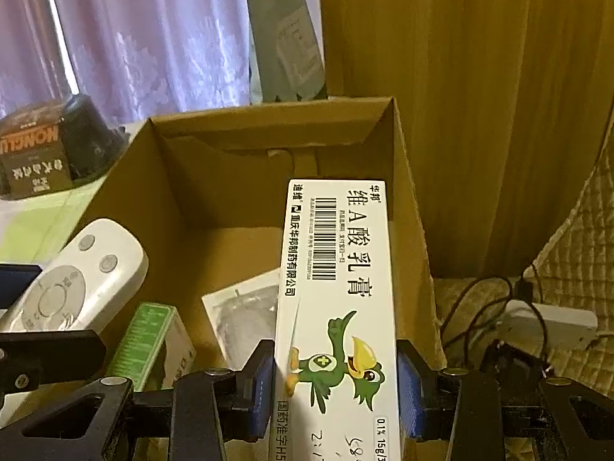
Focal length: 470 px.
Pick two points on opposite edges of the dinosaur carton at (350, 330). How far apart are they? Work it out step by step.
Actual size: about 3.4 cm
Edge pixels: (276, 330), (395, 330)
Size in pixels = 395 - 276 = 119 px
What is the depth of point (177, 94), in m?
1.477
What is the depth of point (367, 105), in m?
0.356
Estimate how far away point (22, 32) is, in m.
1.202
